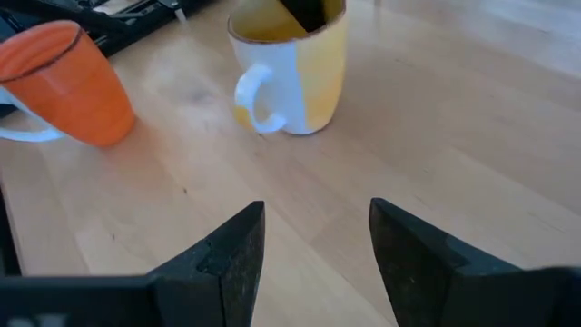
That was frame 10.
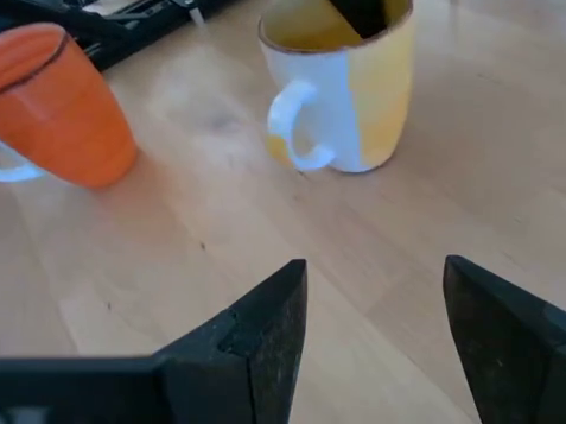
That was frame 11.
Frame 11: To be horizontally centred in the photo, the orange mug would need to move right.
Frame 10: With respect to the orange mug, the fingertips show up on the right side of the frame.
